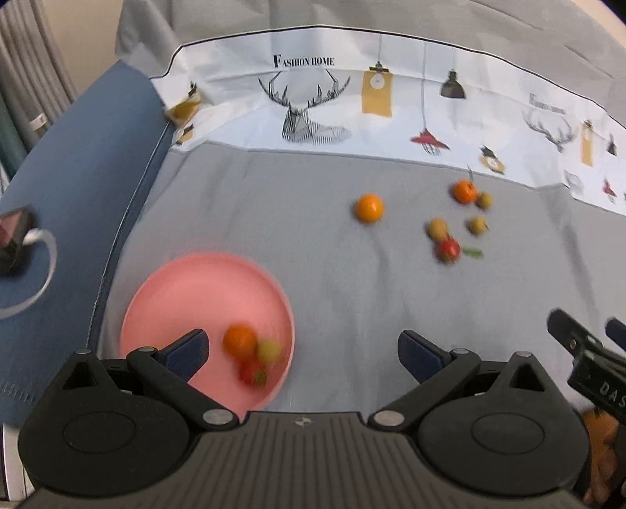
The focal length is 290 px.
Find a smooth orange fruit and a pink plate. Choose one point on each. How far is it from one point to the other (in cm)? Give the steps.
Smooth orange fruit: at (240, 338), depth ~ 27.4 cm
Pink plate: at (209, 292), depth ~ 32.8 cm
Offset across the image ~ 6.2 cm
Depth offset = 32.8 - 27.4 = 5.4 cm
Total distance = sqrt(offset across the image**2 + depth offset**2) = sqrt(6.2**2 + 5.4**2) = 8.2 cm
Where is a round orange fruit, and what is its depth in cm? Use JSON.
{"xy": [464, 191], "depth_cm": 40.1}
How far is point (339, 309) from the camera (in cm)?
33.1
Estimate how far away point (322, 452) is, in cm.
4.9
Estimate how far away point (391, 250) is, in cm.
37.2
